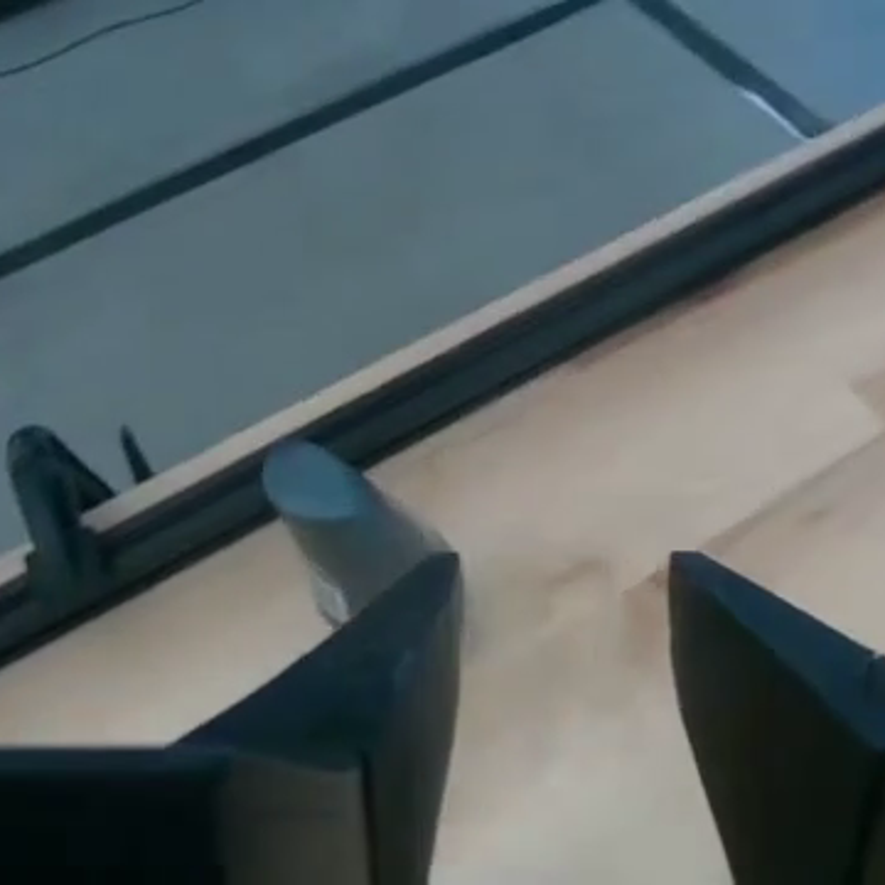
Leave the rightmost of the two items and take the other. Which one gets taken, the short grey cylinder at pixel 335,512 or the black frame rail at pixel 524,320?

the short grey cylinder

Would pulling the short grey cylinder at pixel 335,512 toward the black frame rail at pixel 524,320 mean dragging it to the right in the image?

yes

